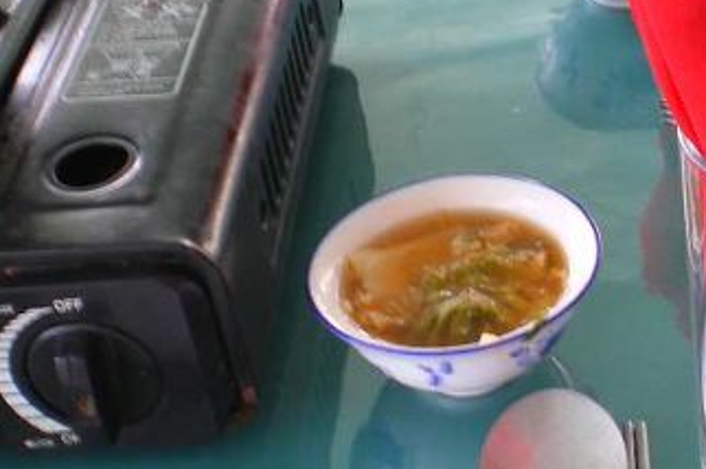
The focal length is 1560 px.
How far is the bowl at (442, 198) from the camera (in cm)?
57.5
